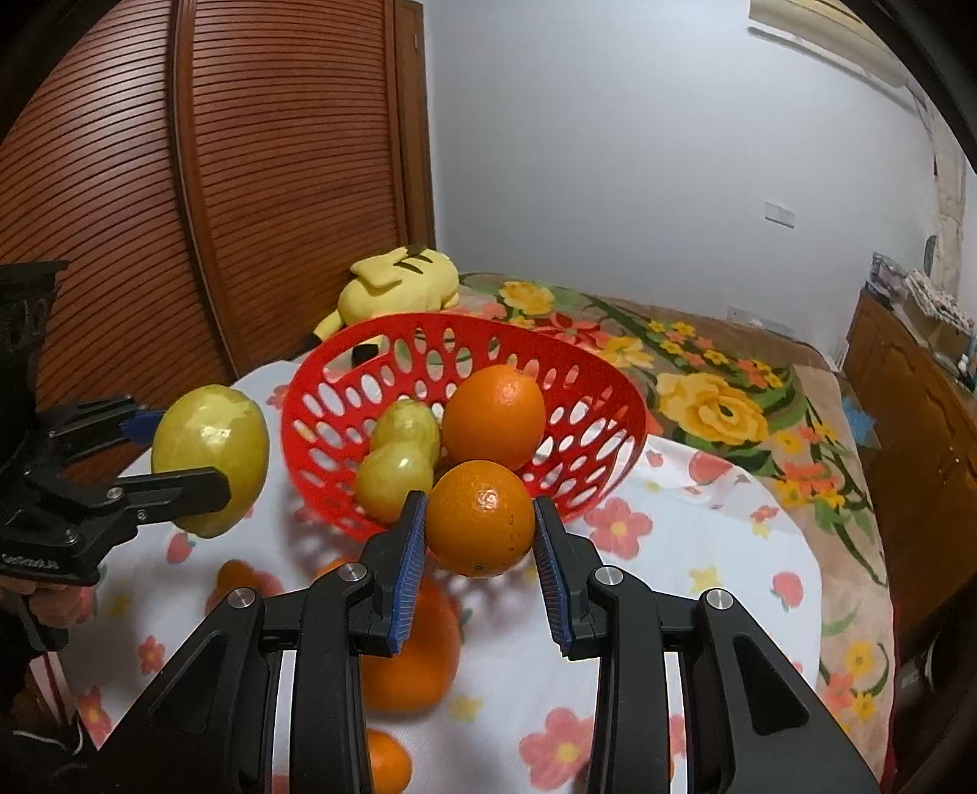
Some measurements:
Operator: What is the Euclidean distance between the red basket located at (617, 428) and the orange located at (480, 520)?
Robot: About 17cm.
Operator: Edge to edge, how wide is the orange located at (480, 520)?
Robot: 3cm
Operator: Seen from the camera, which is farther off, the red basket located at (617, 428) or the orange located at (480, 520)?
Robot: The red basket is the more distant one.
